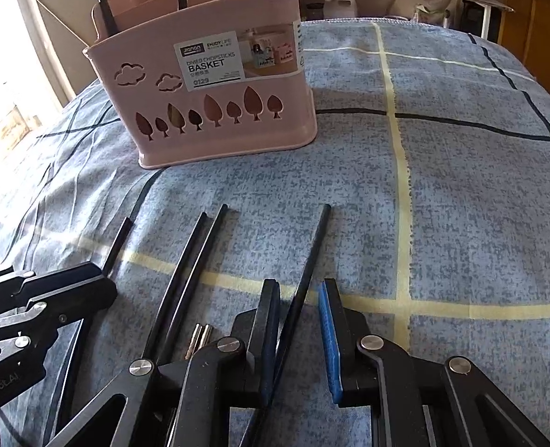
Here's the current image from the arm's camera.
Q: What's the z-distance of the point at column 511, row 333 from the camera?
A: Around 8.9 centimeters
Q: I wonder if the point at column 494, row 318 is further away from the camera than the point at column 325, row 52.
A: No
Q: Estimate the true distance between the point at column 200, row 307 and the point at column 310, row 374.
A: Around 6.0 centimeters
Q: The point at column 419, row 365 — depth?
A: Around 6.9 centimeters
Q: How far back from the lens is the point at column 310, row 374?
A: Around 10.3 centimeters
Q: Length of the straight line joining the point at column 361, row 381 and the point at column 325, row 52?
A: Around 34.0 centimeters
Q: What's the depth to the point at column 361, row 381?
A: Around 6.7 centimeters
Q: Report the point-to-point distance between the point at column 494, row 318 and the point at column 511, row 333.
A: Around 1.2 centimeters
